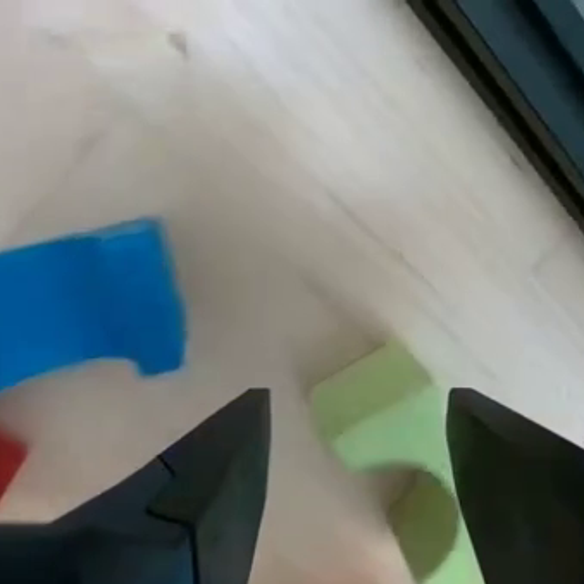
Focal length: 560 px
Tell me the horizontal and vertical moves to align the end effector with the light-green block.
Right 0.6 cm, down 1.3 cm.
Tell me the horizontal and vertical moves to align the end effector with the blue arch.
Left 7.4 cm, up 0.9 cm.
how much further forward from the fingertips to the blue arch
Approx. 1.4 cm.
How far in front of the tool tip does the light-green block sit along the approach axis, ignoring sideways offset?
Approx. 2.0 cm.
